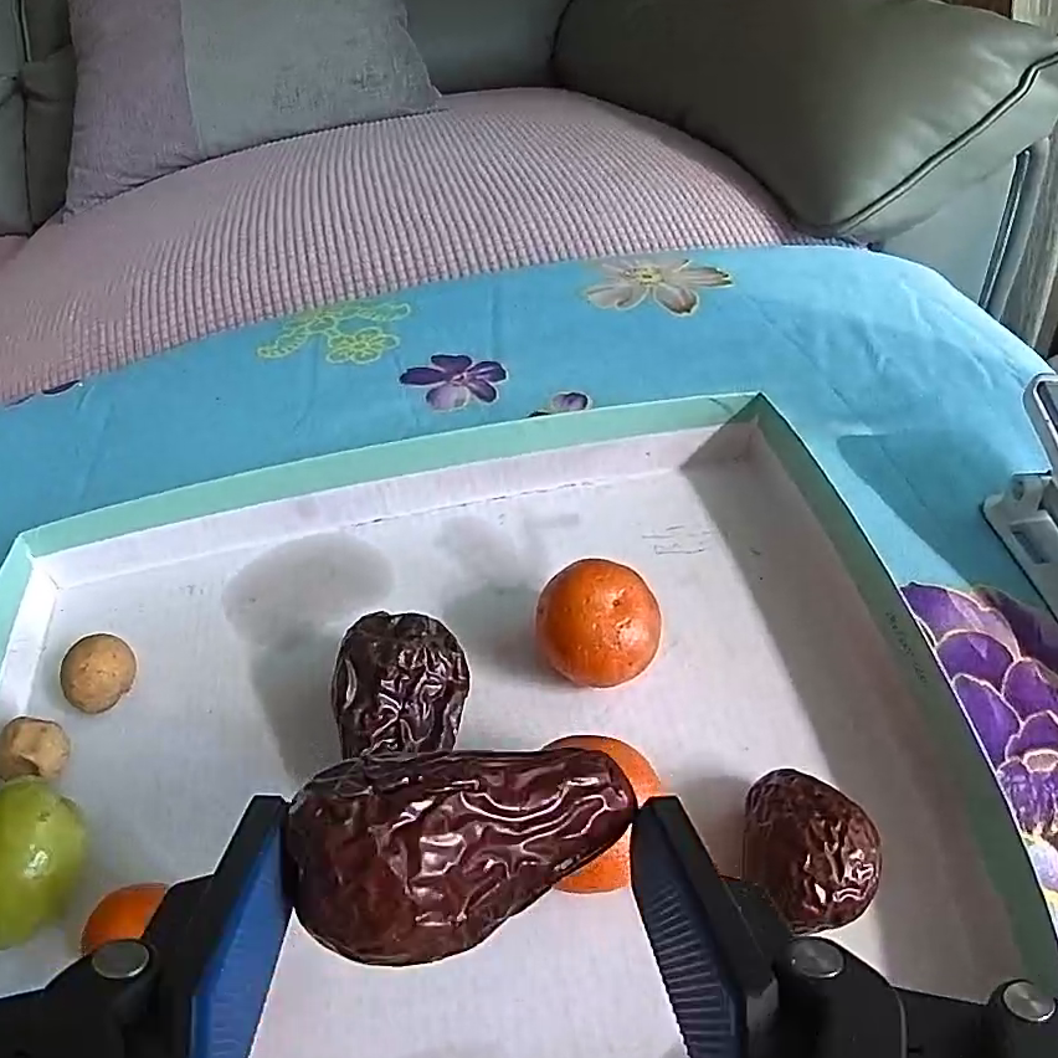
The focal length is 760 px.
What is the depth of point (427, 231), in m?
0.451
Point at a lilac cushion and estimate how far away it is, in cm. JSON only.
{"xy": [265, 30], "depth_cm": 58.2}
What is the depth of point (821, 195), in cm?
42.4
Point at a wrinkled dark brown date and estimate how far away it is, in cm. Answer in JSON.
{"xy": [416, 853], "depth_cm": 10.3}
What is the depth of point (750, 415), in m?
0.260
